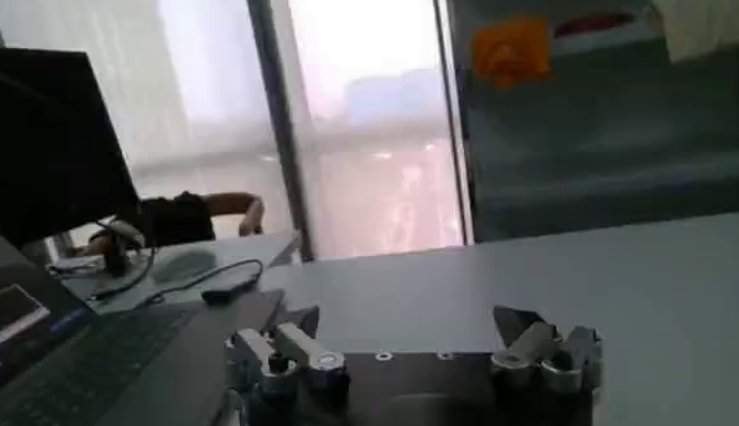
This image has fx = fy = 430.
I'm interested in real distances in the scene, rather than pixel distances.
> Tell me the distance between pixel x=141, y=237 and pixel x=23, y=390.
approx. 4.2 feet
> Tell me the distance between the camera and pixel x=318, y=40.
approx. 5.5 feet
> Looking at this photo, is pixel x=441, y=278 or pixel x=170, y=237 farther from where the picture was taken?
pixel x=170, y=237
